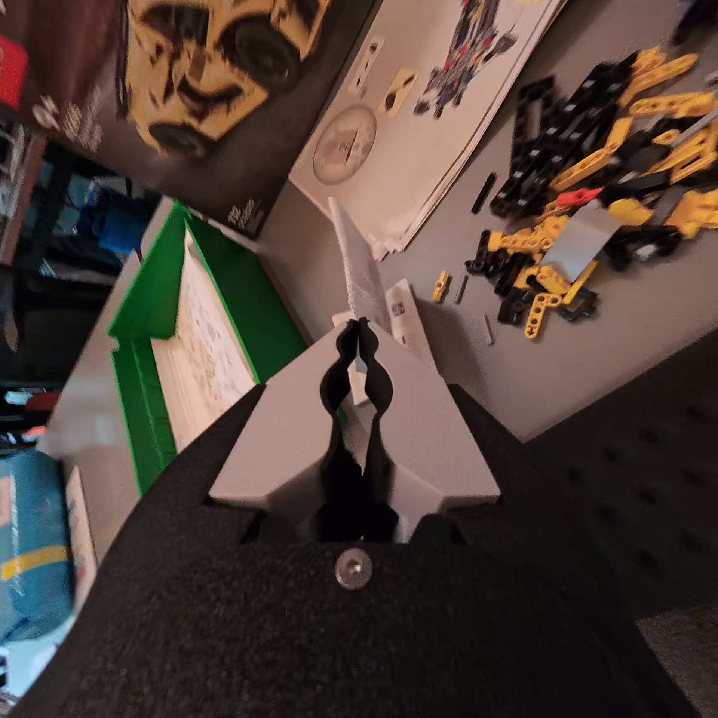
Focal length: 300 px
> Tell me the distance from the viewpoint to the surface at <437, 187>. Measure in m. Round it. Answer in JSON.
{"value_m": 0.26}
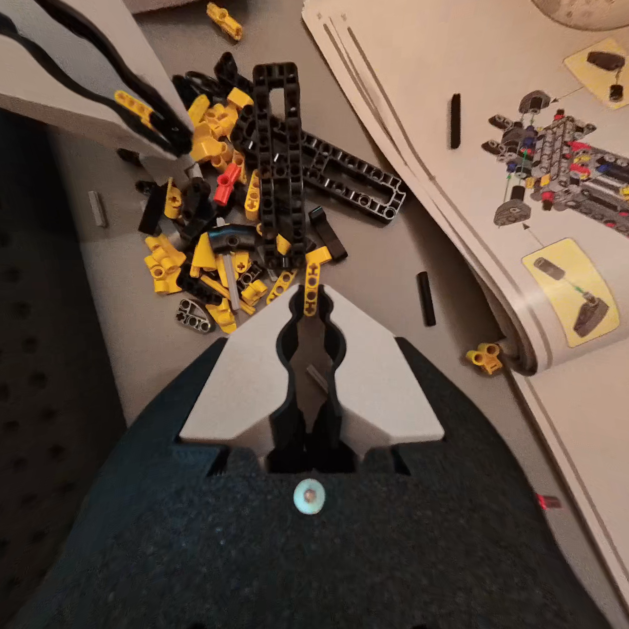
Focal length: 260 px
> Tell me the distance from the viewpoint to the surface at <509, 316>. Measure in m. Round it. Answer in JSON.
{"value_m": 0.13}
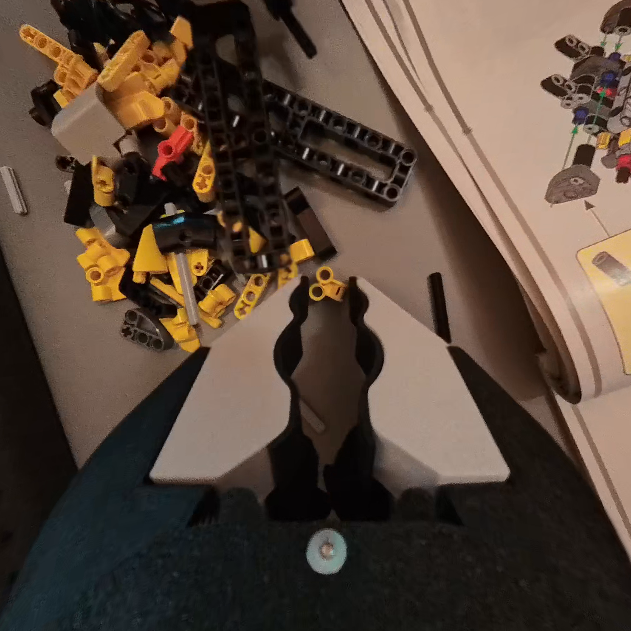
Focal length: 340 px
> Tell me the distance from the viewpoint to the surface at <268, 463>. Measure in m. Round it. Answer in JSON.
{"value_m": 0.07}
